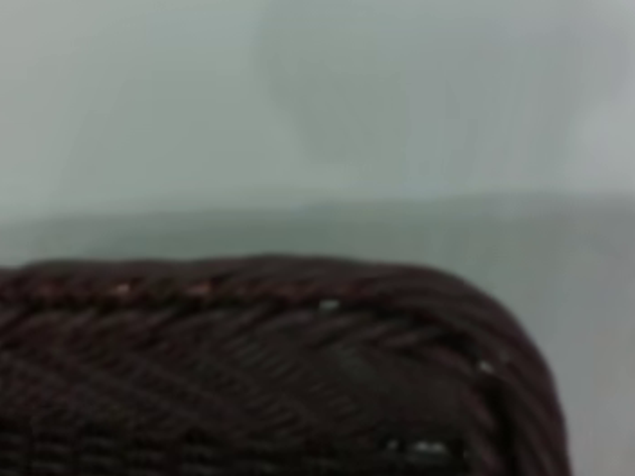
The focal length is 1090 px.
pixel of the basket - (136, 449)
